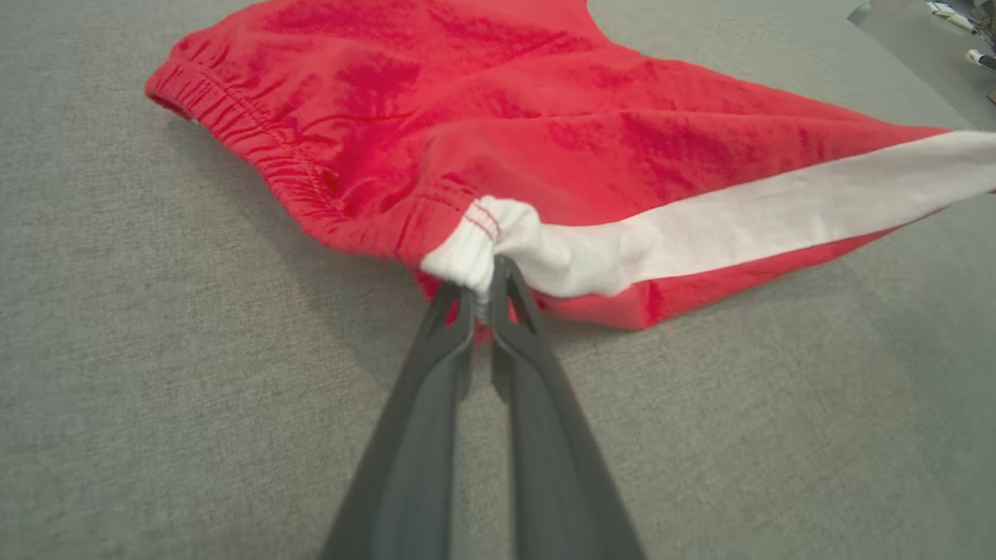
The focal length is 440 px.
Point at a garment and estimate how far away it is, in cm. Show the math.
Position in the image: (740, 200)
Edges: (161, 66), (924, 216)
Size in the image = √((924 − 161)² + (216 − 66)²) = 778 px
Real size ≈ 32.6 cm
Distance = focal length × real size ÷ size in the image = 440 × 32.6 ÷ 778 = 18.4 cm
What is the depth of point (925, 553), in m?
0.182
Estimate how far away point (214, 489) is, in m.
0.132
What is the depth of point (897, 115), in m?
0.369
